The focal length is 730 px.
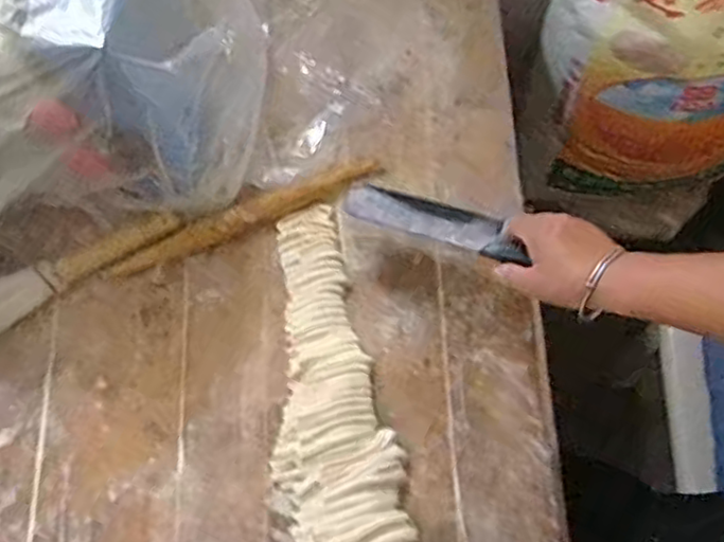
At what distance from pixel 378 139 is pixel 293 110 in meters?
0.10

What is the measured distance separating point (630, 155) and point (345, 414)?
0.59 metres

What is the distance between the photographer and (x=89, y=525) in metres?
0.68

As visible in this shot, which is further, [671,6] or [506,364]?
[671,6]

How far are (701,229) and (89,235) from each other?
1054 mm

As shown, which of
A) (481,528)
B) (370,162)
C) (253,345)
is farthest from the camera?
(370,162)

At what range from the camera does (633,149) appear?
100.8 cm

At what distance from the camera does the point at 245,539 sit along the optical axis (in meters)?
0.67

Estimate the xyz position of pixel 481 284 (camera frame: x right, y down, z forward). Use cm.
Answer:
(12.2, 1.3, 74.2)

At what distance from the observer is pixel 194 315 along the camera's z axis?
0.74 meters

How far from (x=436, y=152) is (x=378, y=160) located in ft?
0.21

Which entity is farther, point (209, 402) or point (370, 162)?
point (370, 162)

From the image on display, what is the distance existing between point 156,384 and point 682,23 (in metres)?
0.69

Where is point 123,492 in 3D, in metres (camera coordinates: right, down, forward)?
(-0.220, 0.205, 0.689)

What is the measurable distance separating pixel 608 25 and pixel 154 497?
0.72 m

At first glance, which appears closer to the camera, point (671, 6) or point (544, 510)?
point (544, 510)

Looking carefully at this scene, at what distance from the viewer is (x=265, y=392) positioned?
712 mm

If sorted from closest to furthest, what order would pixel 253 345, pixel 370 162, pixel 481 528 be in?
1. pixel 481 528
2. pixel 253 345
3. pixel 370 162

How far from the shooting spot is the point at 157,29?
632 millimetres

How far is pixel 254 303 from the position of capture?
29.48 inches

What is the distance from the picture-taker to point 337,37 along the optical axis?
0.88m

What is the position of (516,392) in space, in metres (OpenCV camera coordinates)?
(0.150, 0.118, 0.706)

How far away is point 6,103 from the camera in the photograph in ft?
1.98
